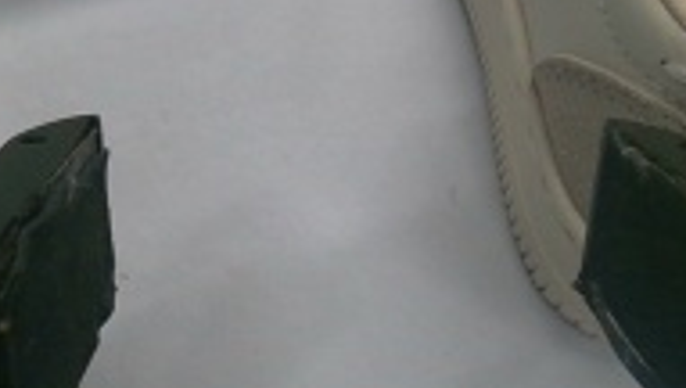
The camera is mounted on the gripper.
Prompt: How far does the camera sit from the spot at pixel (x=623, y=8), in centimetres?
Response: 11.3 cm

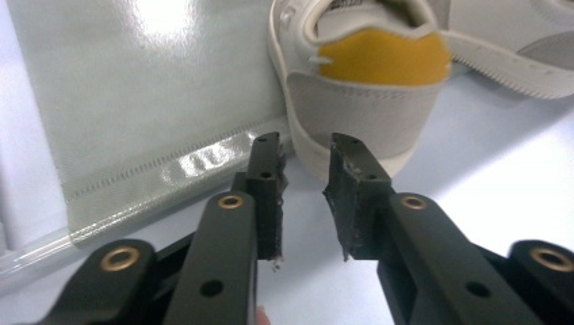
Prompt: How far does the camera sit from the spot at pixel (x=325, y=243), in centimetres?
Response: 14.3 cm

